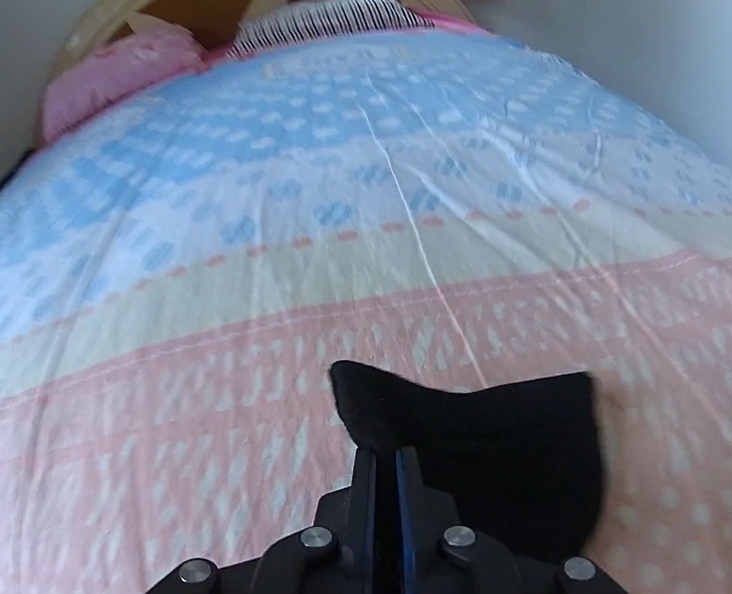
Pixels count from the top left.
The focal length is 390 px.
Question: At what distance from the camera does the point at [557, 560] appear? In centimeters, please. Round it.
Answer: 11

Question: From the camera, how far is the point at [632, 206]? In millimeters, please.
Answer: 271

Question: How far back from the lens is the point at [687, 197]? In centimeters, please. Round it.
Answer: 28

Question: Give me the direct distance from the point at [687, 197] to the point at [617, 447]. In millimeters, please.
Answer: 305

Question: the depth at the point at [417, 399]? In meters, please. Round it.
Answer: 0.17

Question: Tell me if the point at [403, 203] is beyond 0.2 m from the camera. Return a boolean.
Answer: true

